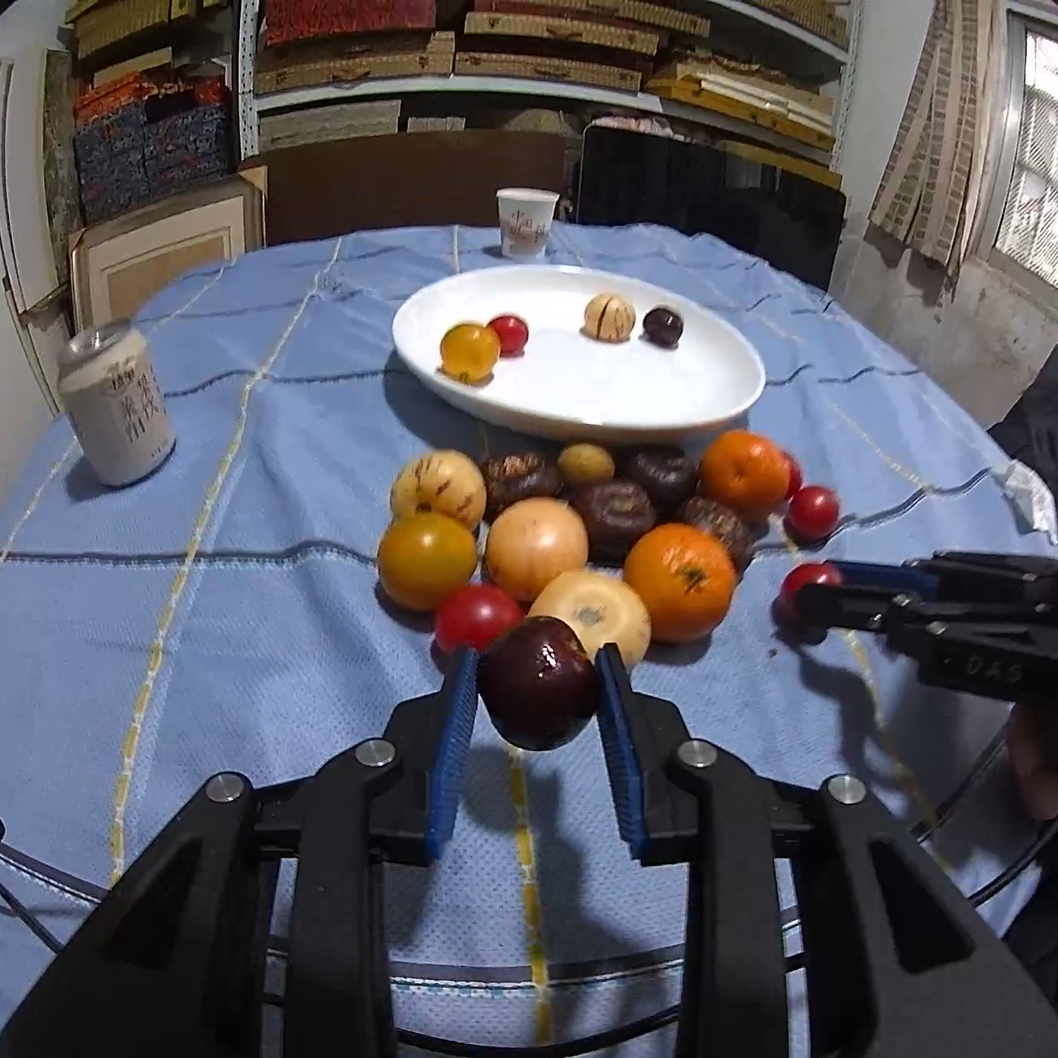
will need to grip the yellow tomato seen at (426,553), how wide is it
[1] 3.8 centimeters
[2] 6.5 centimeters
[1]
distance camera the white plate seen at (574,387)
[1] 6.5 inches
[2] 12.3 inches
[2]
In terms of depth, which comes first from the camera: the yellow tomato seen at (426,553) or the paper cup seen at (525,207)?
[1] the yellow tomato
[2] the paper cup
[1]
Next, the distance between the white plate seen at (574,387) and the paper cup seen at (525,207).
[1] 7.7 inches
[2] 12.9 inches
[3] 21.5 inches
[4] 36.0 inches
[2]
